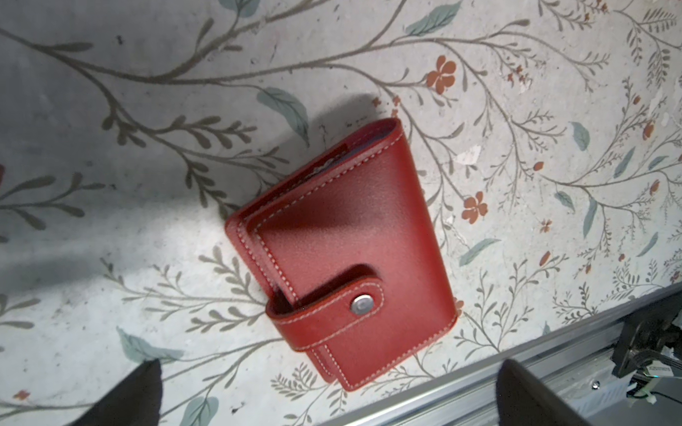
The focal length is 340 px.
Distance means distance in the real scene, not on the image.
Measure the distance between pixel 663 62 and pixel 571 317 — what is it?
0.599ft

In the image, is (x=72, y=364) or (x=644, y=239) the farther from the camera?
(x=644, y=239)

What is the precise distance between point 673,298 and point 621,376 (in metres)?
0.091

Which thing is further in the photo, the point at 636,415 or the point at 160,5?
the point at 636,415

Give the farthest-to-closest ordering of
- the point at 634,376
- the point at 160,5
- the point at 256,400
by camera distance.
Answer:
the point at 634,376 > the point at 256,400 > the point at 160,5

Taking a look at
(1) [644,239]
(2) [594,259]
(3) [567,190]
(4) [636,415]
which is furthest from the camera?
(4) [636,415]

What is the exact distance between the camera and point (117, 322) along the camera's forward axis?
0.126 meters

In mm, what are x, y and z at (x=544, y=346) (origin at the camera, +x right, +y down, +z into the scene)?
(161, 98, 285)

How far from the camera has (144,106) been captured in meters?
0.102

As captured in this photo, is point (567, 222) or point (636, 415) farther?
point (636, 415)

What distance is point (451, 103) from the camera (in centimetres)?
15.5

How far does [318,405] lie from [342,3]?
186 millimetres

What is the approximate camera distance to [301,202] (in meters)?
0.119

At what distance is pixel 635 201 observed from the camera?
0.868ft

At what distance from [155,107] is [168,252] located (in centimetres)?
5.0

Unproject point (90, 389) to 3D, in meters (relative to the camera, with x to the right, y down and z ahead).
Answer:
(-0.097, 0.063, 0.131)

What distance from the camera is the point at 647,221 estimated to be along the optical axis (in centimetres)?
28.5

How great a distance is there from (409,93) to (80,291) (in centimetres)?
14.4

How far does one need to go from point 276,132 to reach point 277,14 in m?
0.038

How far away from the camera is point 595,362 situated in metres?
0.341

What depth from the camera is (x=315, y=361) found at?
0.532 feet

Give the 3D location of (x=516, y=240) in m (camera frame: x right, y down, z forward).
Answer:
(0.108, 0.015, 0.216)

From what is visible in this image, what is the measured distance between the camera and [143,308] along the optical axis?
0.128 m
